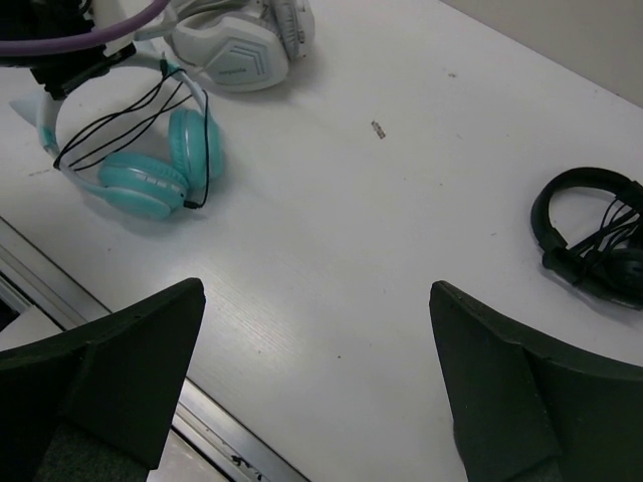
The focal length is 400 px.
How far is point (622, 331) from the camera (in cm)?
44.7
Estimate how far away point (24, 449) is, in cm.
6.5
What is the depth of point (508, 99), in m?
0.587
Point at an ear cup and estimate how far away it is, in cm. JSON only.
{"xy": [146, 188], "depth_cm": 40.7}
